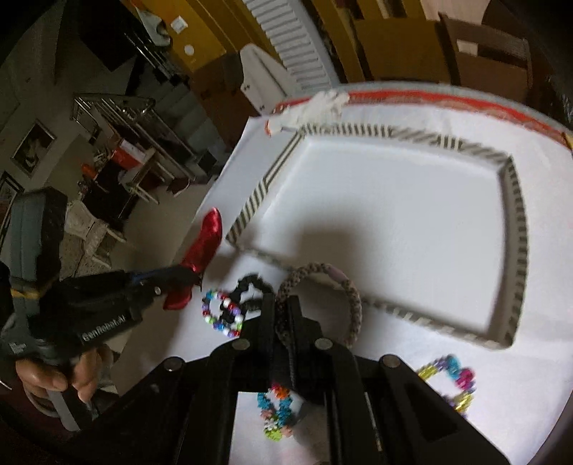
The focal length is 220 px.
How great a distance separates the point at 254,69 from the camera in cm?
70.8

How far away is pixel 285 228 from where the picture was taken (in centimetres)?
28.3

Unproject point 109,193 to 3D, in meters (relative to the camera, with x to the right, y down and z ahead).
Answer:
(-2.461, -0.754, 2.464)

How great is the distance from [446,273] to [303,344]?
0.579 feet

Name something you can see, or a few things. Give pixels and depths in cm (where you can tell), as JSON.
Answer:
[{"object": "black scrunchie", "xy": [251, 286], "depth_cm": 26.4}, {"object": "braided brown bracelet", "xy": [353, 297]}]

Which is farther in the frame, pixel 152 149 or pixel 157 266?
pixel 152 149

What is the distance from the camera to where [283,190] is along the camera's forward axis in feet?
1.046

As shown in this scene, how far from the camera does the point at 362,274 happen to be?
0.689ft

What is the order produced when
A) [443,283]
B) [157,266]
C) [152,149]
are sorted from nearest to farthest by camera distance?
[443,283] → [157,266] → [152,149]

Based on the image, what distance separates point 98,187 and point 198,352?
3.346 metres

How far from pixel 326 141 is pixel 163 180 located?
9.903 feet

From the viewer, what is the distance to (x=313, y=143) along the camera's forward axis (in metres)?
0.340

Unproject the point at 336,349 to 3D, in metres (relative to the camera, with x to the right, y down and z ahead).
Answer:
(0.022, 0.039, 0.074)

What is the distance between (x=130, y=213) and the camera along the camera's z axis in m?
2.860

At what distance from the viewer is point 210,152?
211.7cm

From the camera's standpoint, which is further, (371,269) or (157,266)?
(157,266)

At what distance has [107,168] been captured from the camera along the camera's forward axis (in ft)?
7.701

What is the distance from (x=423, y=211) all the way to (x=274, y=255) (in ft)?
0.614
